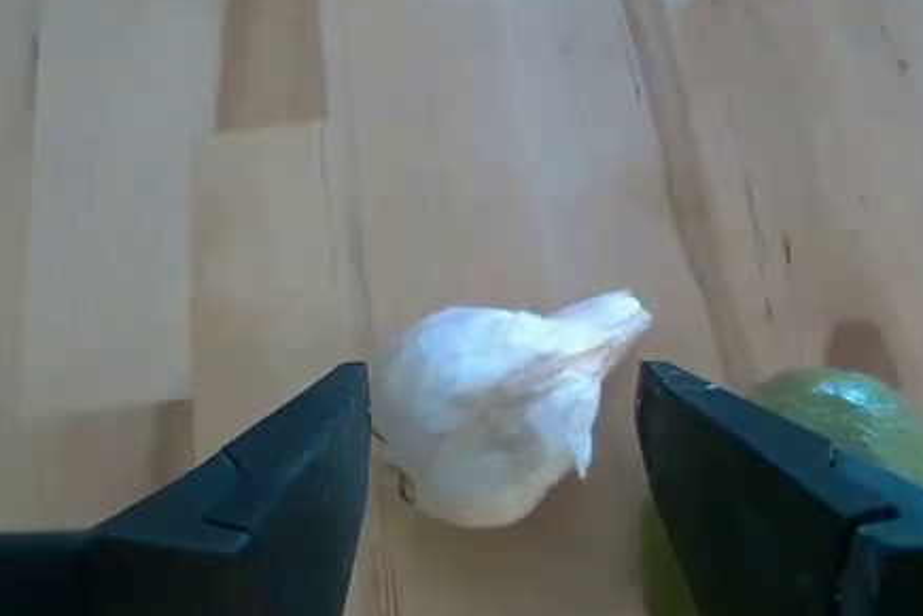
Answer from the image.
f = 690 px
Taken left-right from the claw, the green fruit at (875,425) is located 6.3 cm to the right.
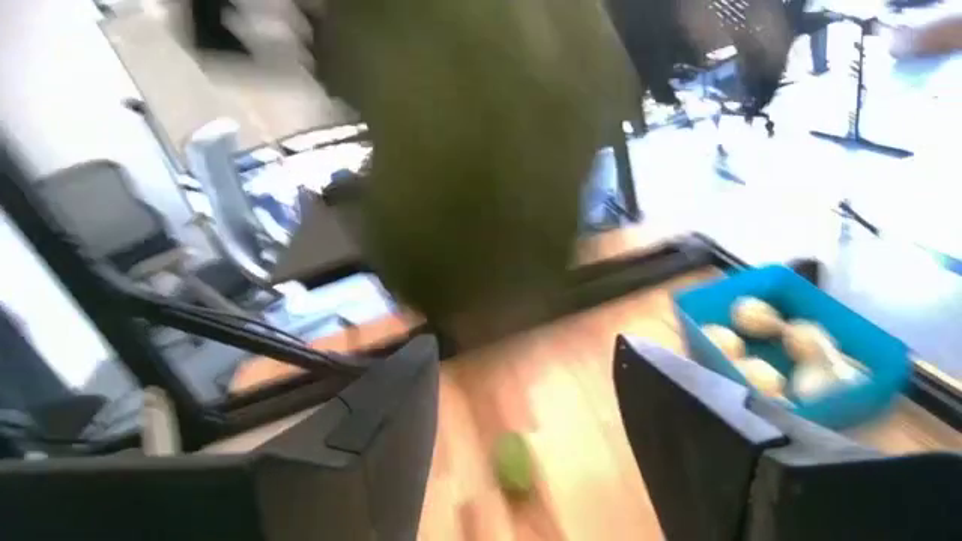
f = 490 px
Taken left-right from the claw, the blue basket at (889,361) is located 31.7 cm to the right.
